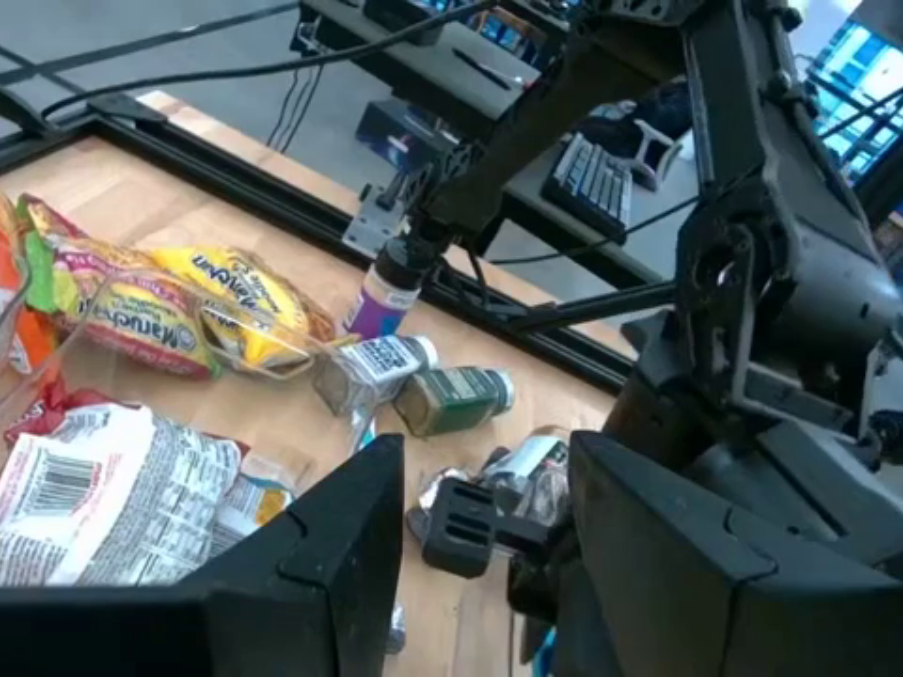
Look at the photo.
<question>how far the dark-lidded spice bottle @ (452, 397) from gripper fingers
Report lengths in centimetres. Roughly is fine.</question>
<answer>40</answer>
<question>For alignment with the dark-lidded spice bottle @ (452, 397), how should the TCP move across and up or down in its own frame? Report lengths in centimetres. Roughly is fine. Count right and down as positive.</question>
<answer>1, 16</answer>
